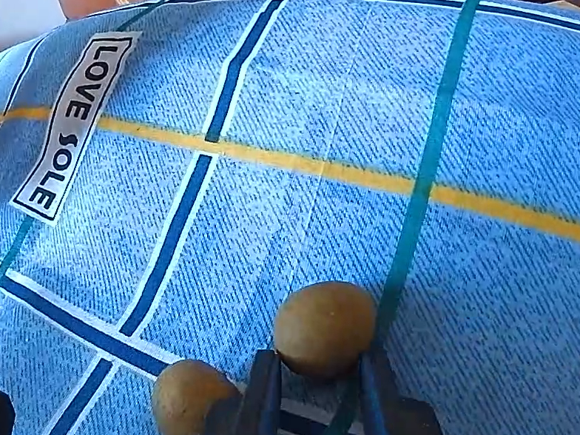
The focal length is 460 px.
Q1. Not the length, the width: how wide is the larger yellow-brown round fruit located at (324, 325), in millimeters? No need to be exact.
A1. About 27 mm.

Q2. How far do you reckon the larger yellow-brown round fruit located at (324, 325) is from the brown cut fruit located at (189, 385), in millimeters? No need to be exact.
A2. About 38 mm.

